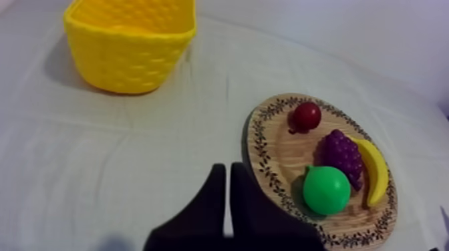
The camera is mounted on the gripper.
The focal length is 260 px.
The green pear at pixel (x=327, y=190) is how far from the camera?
around 31.0 centimeters
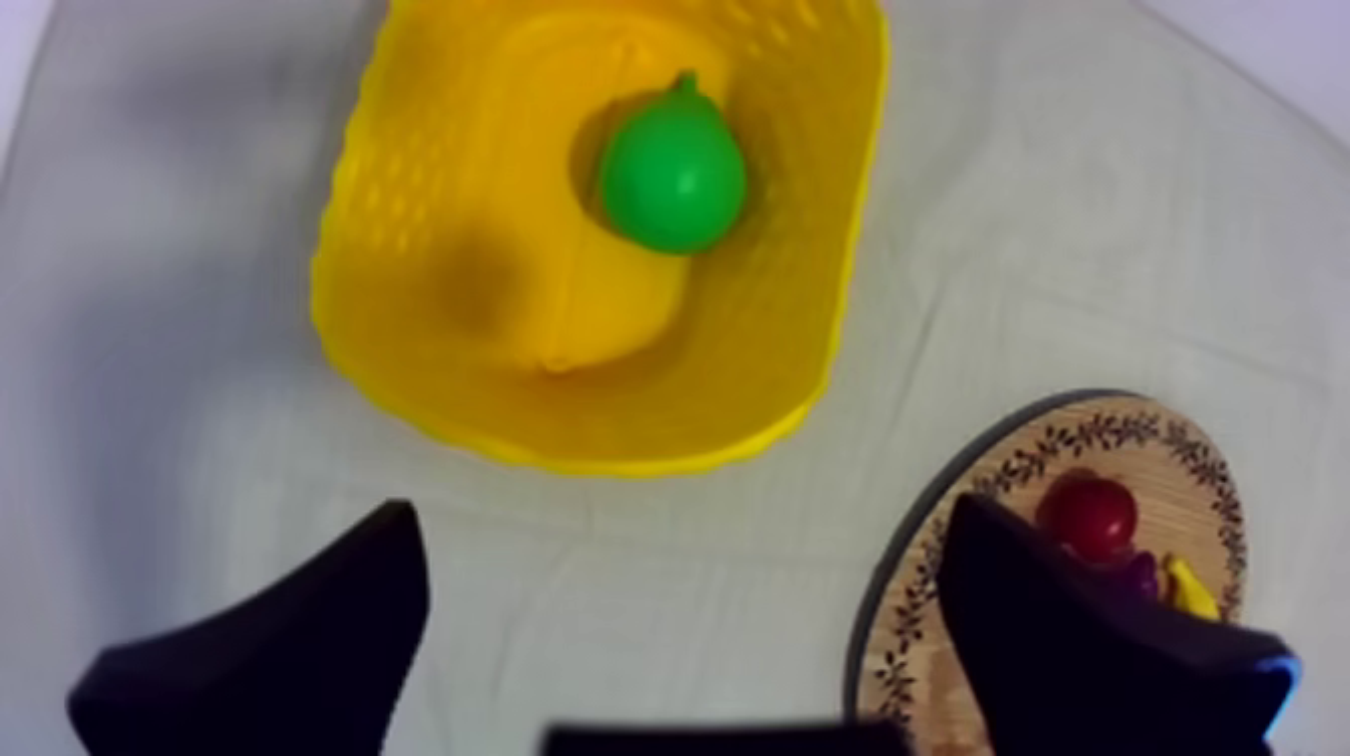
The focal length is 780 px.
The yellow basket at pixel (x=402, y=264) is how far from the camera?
around 31.8 centimeters
